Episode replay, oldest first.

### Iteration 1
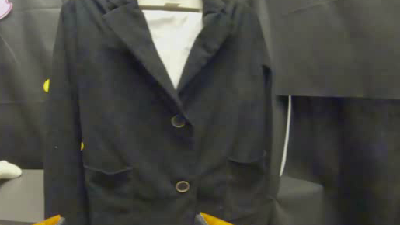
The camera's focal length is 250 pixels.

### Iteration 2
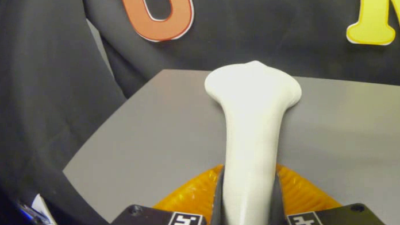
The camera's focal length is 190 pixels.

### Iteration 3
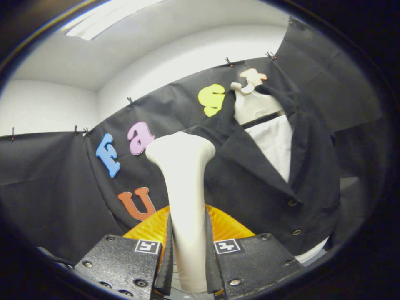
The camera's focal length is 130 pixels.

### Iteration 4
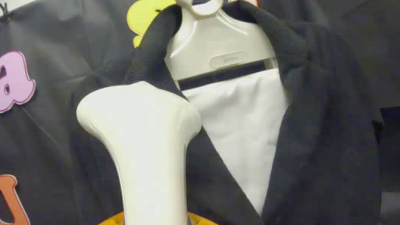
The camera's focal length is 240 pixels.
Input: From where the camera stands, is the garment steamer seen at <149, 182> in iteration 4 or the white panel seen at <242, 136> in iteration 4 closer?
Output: garment steamer
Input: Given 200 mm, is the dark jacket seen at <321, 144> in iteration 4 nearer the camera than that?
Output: no
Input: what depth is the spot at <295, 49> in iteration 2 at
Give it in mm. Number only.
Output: 356
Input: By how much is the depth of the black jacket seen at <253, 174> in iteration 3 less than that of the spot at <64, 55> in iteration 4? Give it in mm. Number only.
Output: 409
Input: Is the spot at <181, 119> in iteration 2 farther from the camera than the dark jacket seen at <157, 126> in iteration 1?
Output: no
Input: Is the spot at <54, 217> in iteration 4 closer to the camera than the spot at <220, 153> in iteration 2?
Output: no
